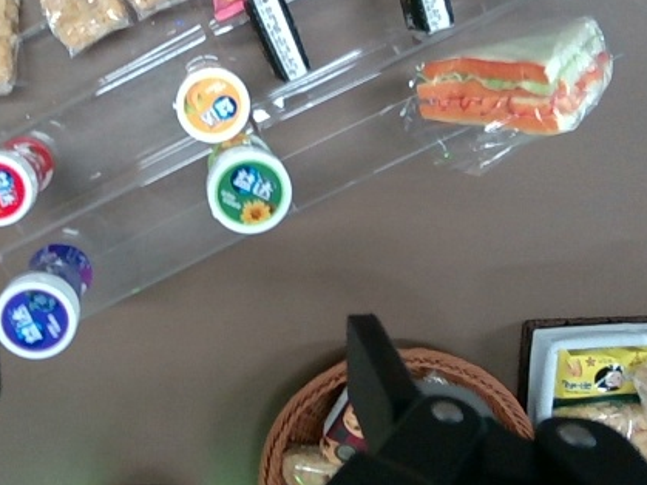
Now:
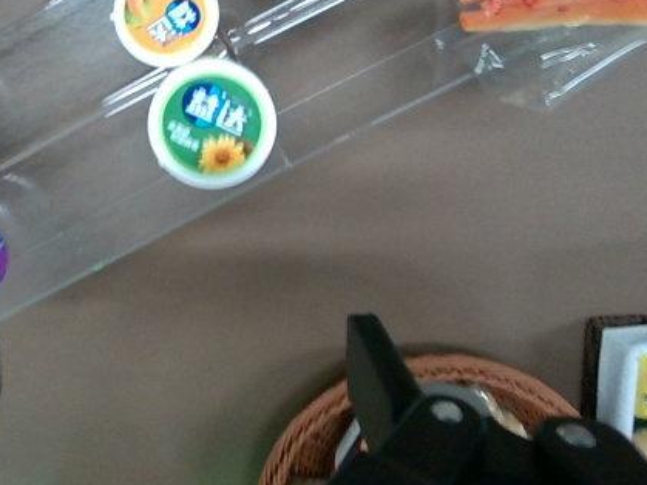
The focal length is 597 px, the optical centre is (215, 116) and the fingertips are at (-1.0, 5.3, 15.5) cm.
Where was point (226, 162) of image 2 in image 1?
[258, 217]
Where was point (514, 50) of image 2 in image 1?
[456, 134]
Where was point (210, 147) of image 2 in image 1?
[248, 207]
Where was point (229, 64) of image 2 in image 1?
[260, 151]
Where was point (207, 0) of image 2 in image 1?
[242, 97]
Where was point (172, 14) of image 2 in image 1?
[217, 107]
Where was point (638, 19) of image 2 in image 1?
[526, 129]
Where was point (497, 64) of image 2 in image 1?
[445, 140]
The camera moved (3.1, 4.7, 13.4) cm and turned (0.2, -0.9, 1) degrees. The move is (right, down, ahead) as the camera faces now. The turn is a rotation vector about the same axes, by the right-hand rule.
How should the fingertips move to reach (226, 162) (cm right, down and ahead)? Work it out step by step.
Match in image 1: (258, 217)
Lens distortion: small
Corrected for the turn = (258, 217) rotated by (-0.2, 0.9, -1) degrees = (269, 218)
Parallax in y = 218 - 162 = 56 px
Pixels from centre = 218 - 116 = 102 px
Depth = (focal length * move down - pixels from centre * move ahead) / parallax = (597 * 4.7 - 102 * 13.4) / 56 = (2805.9 - 1366.8) / 56 = 1439.1 / 56 = 25.7 cm
Right of the camera = (x - centre x) * depth / focal length = (226 - 215) * 25.7 / 597 = 0.5 cm
Down from the camera = (y - centre y) * depth / focal length = (162 - 116) * 25.7 / 597 = 2.0 cm
From the fingertips = (right, down, depth) - fingertips = (0.5, 2.0, 25.7) - (-1.0, 5.3, 15.5) = (1.5, -3.3, 10.2) cm
Between the fingers? no
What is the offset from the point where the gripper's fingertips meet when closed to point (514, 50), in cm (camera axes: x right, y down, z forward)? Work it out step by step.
Match in image 1: (456, 134)
Lens distortion: small
Corrected for the turn = (456, 134) rotated by (-0.2, 0.9, -1) degrees = (467, 132)
Parallax in y = 132 - 50 = 82 px
Pixels from centre = 132 - 116 = 16 px
Depth = (focal length * move down - pixels from centre * move ahead) / parallax = (597 * 4.7 - 16 * 13.4) / 82 = (2805.9 - 214.4) / 82 = 2591.5 / 82 = 31.6 cm
Right of the camera ≈ 16.0 cm
Down from the camera ≈ -3.6 cm
From the fingertips = (right, down, depth) - fingertips = (16.0, -3.6, 31.6) - (-1.0, 5.3, 15.5) = (17.0, -8.9, 16.1) cm
Between the fingers? no
